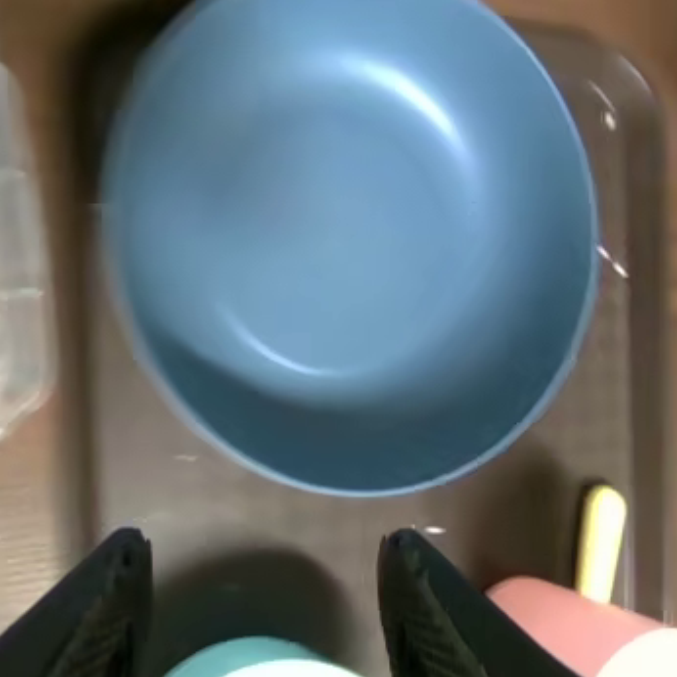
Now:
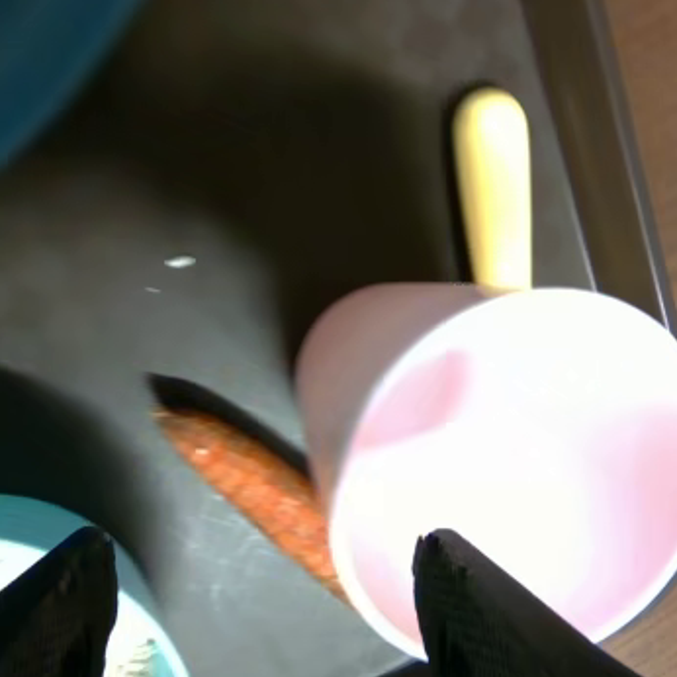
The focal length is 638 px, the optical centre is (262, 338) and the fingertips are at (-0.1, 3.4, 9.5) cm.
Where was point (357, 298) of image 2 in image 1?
[517, 583]
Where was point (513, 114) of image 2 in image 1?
[617, 504]
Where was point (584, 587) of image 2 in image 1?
out of view
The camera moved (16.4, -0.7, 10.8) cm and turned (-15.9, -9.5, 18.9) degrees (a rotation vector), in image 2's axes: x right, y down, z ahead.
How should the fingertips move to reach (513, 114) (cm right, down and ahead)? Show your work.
Match in image 1: (617, 504)
Lens distortion: small
With the camera's turn undone = (617, 504) rotated by (15.9, 9.5, -18.9) degrees = (776, 180)
Parallax in x = 776 - 513 = 263 px
Pixels from centre = 776 - 262 = 514 px
Depth = (focal length × move right - pixels from centre × move ahead) / parallax = (638 × 16.4 - 514 × 10.8) / 263 = (10463.2 - 5551.2) / 263 = 4912 / 263 = 18.7 cm
Right of the camera = (x - centre x) × depth / focal length = (513 - 262) × 18.7 / 638 = 7.4 cm
Down from the camera = (y - centre y) × depth / focal length = (114 - 338) × 18.7 / 638 = -6.6 cm
Offset = (right, down, depth) - fingertips = (7.4, -6.6, 18.7) - (-0.1, 3.4, 9.5) = (7.5, -10.0, 9.2) cm
If I closed now, would that point be between the fingertips? no
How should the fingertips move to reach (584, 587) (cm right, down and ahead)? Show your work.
Match in image 1: out of view, so can't triangulate
Estimated depth ≈ 12.9 cm
Right of the camera = (x - centre x) × depth / focal length = (584 - 262) × 12.9 / 638 = 6.5 cm
Down from the camera = (y - centre y) × depth / focal length = (587 - 338) × 12.9 / 638 = 5.0 cm
Offset = (right, down, depth) - fingertips = (6.5, 5.0, 12.9) - (-0.1, 3.4, 9.5) = (6.6, 1.6, 3.4) cm
If I closed now, would that point be between the fingertips? no
